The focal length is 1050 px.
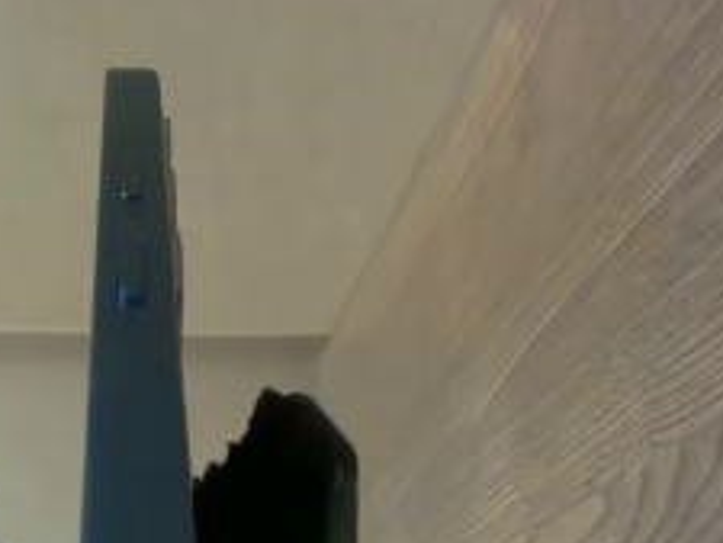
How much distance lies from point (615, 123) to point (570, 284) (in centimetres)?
7.7

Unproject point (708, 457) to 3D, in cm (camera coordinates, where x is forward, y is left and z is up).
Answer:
(40.3, -12.4, -6.9)

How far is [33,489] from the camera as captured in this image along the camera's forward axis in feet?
2.84

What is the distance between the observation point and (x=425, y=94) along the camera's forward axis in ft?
2.07

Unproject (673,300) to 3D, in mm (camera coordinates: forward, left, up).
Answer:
(423, -115, -12)

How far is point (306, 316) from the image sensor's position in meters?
0.88

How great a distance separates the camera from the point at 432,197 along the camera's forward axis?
674mm

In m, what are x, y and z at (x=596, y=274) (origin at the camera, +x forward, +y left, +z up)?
(0.479, -0.099, -0.003)

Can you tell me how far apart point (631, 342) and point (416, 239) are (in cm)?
26.4

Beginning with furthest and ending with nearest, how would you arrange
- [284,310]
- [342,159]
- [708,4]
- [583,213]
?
[284,310] → [342,159] → [583,213] → [708,4]

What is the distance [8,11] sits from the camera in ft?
1.70

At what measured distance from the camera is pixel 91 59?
0.56 m

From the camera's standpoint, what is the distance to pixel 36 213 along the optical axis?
2.260ft

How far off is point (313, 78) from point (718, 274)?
0.918 feet

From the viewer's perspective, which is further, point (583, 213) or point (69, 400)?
point (69, 400)

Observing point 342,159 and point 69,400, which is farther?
point 69,400

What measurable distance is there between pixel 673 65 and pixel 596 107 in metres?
0.06

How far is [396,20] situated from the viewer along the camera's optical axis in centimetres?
57.1

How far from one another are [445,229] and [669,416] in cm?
24.9

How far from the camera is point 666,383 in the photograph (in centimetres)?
42.8

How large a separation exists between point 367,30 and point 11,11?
187mm

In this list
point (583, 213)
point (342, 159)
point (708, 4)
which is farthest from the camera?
point (342, 159)
